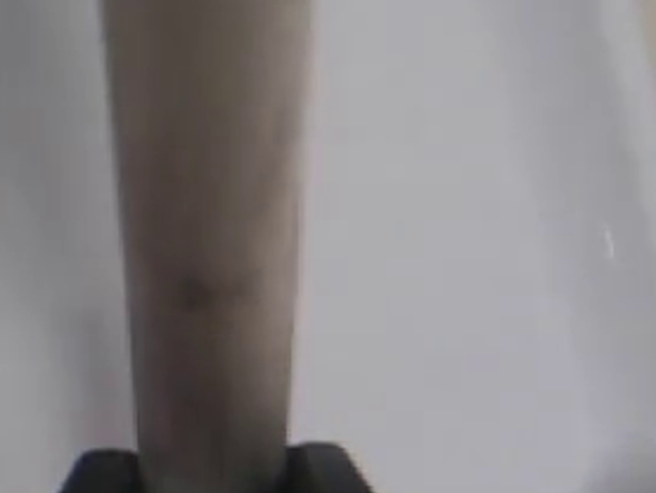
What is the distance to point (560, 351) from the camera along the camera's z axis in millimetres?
195

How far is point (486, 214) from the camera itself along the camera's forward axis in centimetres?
18.4

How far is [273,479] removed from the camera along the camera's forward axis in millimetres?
108

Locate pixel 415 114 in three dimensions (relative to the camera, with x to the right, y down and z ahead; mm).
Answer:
(13, -19, 175)

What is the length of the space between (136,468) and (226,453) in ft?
0.04

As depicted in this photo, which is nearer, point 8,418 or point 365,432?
point 8,418

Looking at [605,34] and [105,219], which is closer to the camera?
[105,219]

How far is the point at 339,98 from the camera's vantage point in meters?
0.17

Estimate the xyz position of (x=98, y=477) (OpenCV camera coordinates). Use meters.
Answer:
(-0.021, 0.021, 0.107)

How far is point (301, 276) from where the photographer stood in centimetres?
16.6

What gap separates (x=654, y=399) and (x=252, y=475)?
0.12 meters

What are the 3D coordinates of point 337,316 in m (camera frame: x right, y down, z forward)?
(0.001, 0.010, 0.171)

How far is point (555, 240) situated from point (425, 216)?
26 mm

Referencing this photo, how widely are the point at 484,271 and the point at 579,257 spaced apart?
0.02 metres

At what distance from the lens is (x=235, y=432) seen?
10.4 centimetres

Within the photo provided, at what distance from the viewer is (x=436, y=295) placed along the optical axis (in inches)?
7.10

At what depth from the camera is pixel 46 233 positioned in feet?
0.48

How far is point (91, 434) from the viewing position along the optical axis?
15.3 cm

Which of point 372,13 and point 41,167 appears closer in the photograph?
point 41,167
